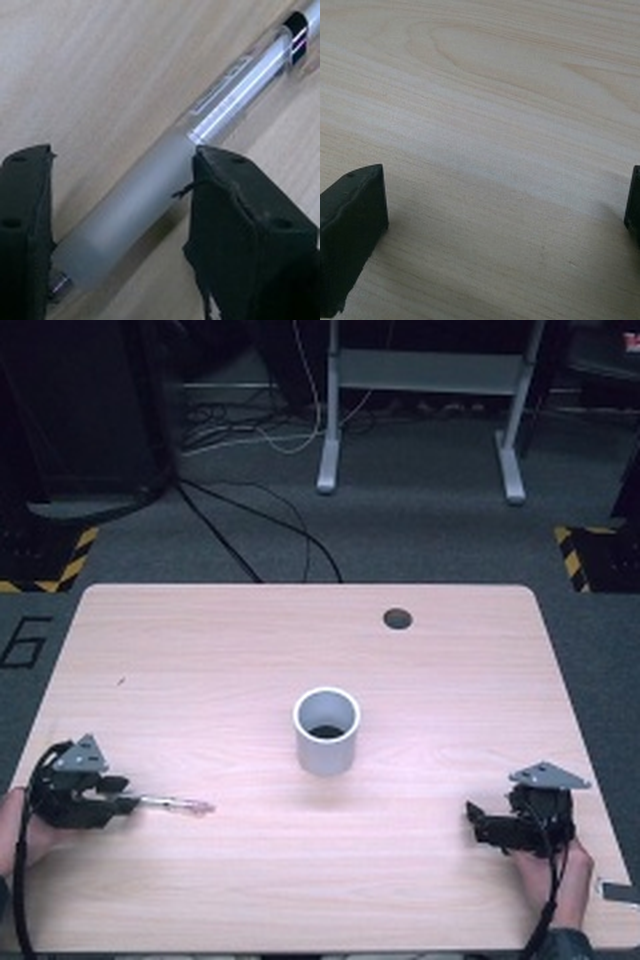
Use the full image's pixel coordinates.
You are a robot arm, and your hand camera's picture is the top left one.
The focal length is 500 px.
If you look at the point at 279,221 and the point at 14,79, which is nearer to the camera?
the point at 279,221

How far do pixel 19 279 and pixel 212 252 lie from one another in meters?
0.034

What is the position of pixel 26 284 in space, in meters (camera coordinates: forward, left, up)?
(0.069, 0.019, -0.018)

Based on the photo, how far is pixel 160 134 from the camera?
122mm

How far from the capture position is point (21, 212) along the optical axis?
7.1cm

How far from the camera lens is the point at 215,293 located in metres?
0.086

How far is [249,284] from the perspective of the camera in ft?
0.245

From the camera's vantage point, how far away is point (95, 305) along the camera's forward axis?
0.351 ft

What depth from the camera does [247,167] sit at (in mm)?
89

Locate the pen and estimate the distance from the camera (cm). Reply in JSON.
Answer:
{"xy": [238, 81], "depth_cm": 12.4}

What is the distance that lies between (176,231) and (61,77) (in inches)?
1.86

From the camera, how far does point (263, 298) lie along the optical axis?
0.074m

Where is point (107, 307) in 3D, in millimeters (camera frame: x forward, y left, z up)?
(107, 12, -32)

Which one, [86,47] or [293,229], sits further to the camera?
[86,47]

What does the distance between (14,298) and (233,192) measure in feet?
0.121

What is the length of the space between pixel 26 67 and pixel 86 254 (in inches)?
2.30

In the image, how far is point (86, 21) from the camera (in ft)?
0.426

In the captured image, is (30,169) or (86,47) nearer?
(30,169)
